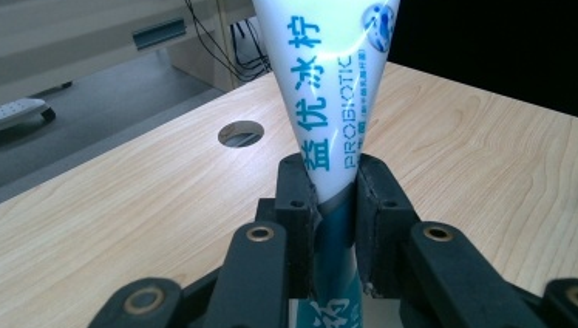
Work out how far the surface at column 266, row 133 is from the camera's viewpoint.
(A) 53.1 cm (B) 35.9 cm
B
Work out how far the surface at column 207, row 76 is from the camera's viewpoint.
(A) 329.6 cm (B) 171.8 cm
B
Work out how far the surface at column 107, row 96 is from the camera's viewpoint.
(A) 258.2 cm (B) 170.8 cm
B
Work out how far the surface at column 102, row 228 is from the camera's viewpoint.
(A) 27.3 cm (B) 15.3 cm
A
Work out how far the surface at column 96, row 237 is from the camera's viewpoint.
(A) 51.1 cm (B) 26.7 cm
B
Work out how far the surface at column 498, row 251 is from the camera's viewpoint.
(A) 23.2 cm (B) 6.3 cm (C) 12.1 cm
A
